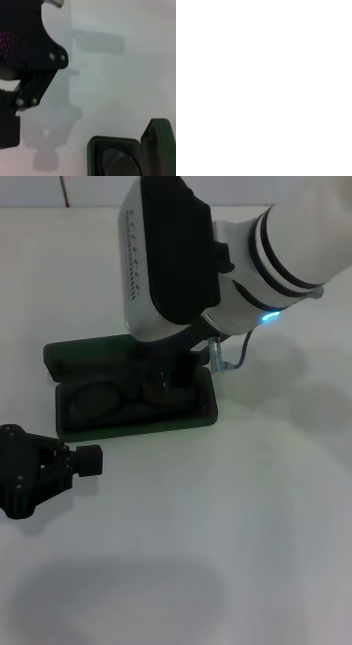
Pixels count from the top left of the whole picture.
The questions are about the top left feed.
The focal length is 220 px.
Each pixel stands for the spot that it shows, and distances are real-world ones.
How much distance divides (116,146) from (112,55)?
6.56 inches

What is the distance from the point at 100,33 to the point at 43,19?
0.099 meters

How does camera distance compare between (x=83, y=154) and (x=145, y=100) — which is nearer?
(x=83, y=154)

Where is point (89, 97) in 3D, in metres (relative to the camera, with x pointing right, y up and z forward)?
(0.002, -0.014, 0.317)

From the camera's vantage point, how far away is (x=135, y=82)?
1.177 feet

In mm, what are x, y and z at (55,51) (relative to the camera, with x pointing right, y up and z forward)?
(-25, 28, 171)

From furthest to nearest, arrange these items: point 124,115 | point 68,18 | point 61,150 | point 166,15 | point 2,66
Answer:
point 166,15 → point 68,18 → point 124,115 → point 61,150 → point 2,66

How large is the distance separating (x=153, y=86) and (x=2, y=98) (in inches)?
10.86

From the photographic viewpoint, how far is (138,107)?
33.4cm

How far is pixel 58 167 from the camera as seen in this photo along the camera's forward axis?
0.839 ft

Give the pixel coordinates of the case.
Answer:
[160,147]

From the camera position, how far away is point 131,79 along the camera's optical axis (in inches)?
14.13

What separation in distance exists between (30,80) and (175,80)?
302mm

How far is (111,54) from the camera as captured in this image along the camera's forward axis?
1.230ft

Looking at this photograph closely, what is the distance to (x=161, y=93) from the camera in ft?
1.191

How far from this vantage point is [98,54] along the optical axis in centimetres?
36.6

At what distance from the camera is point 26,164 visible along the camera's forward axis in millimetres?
248

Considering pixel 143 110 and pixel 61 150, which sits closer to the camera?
pixel 61 150
